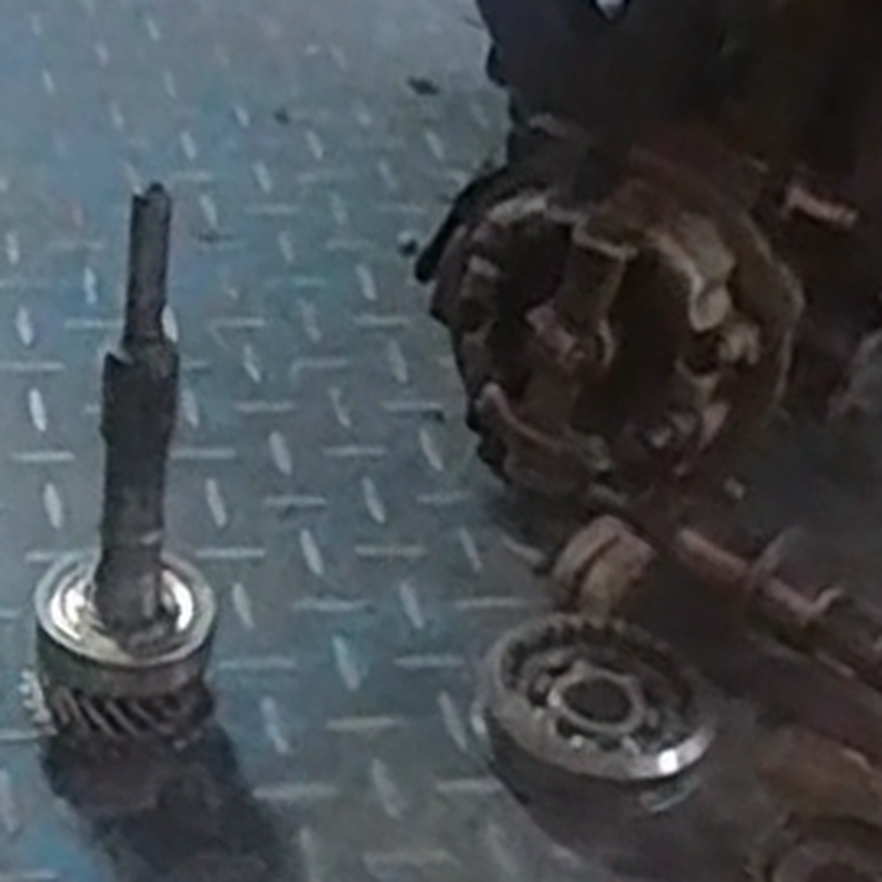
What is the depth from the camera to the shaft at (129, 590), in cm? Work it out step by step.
Edge pixels: (136, 192), (136, 743)
True size across the line of sight ≈ 15.2 cm
Size in pixels = 743 - 192 = 551 px
Focal length ≈ 1930 px
Depth = focal length * true size / size in pixels = 1930 * 15.2 / 551 = 53.2 cm
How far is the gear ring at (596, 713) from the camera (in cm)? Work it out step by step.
Edge pixels: (477, 711), (715, 711)
True size across the line of sight ≈ 7.4 cm
Size in pixels = 715 - 477 = 238 px
Depth = focal length * true size / size in pixels = 1930 * 7.4 / 238 = 60.0 cm
